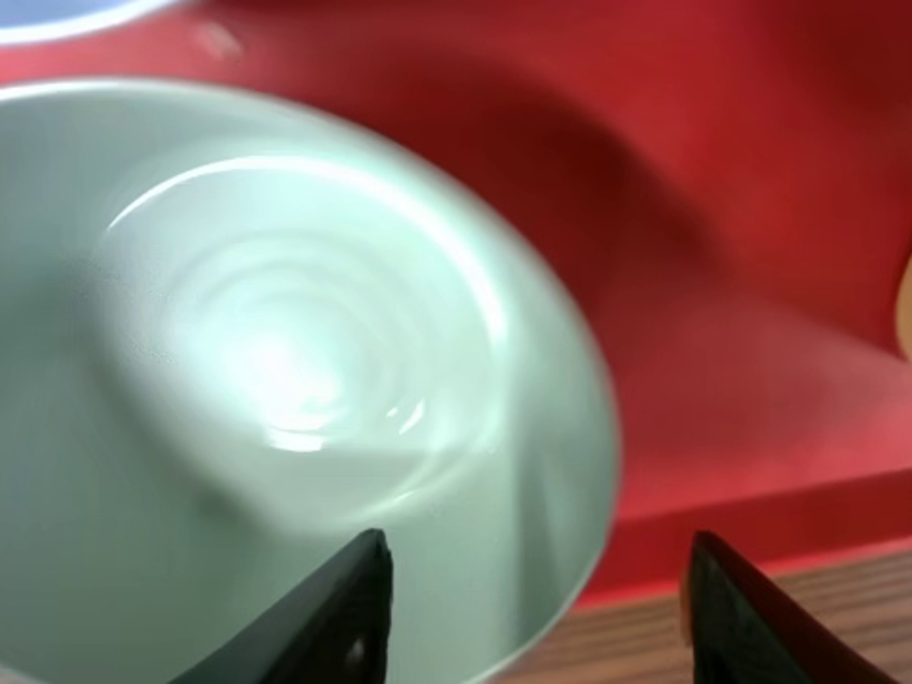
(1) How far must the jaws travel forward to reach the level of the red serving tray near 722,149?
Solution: Around 5.6cm.
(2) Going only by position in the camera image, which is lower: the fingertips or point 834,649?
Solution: Point 834,649.
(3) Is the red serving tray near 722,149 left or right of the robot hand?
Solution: Right.
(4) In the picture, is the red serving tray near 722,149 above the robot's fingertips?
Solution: Yes.
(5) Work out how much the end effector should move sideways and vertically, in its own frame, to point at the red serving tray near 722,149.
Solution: Right by 3.6cm, up by 5.3cm.
